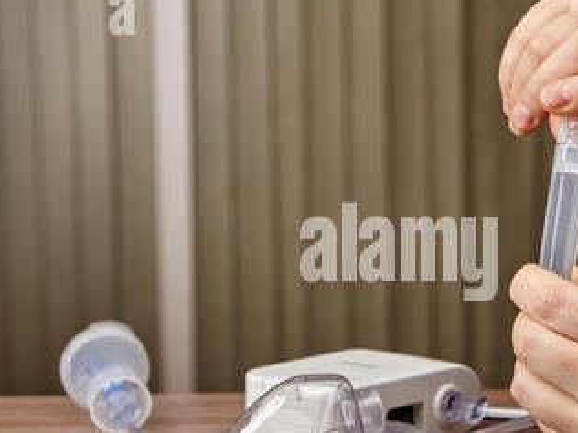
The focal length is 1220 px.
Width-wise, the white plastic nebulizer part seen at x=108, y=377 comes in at 5.1 centimeters.
